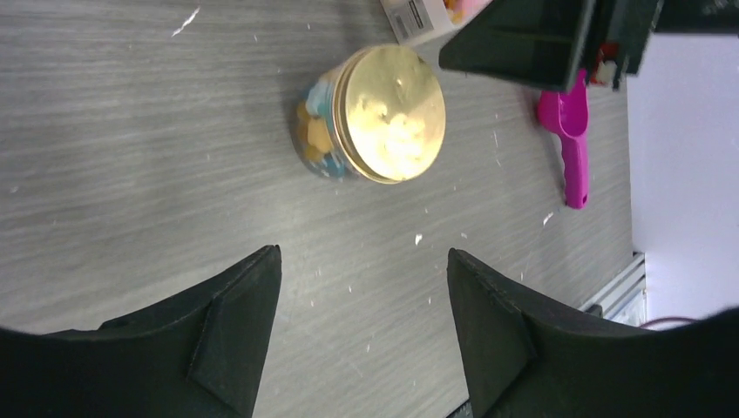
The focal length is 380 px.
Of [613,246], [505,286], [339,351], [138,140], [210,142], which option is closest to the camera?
[505,286]

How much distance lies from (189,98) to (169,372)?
19.9cm

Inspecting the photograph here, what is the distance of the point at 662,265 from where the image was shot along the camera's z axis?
68.0 cm

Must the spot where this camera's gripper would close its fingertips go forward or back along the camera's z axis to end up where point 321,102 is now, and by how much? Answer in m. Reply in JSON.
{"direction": "forward", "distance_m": 0.085}

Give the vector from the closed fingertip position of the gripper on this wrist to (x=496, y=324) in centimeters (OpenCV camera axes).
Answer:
(3.4, 1.0, -5.7)

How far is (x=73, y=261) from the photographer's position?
0.640 feet

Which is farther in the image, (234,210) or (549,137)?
(549,137)

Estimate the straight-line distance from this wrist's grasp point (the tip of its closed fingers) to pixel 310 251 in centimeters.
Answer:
13.7

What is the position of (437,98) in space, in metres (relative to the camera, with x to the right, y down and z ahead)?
(0.045, -0.075, 0.250)

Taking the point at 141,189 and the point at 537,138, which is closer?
the point at 141,189

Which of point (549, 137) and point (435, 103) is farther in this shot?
point (549, 137)

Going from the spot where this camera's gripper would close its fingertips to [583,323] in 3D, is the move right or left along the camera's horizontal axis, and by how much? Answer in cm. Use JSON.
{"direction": "right", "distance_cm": 4.5}

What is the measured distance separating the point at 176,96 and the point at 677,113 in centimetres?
71.8

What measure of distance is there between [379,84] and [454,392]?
32.1 cm

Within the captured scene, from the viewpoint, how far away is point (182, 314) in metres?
0.08

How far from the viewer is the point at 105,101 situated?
0.20 meters

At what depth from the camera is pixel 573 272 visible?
53.7 centimetres

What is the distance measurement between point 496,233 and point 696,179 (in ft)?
1.43

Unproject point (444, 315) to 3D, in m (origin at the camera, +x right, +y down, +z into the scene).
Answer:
(0.074, 0.103, 0.373)

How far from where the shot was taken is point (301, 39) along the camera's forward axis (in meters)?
0.27

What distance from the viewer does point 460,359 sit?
1.281ft

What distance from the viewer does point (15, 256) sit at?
0.18m

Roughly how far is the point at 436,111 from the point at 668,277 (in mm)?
685

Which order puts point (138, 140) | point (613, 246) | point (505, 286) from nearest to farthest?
point (505, 286) < point (138, 140) < point (613, 246)

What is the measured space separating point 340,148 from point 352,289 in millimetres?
128

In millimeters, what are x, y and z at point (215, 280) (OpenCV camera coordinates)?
(-43, 20, 106)

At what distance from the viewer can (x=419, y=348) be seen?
0.35 metres
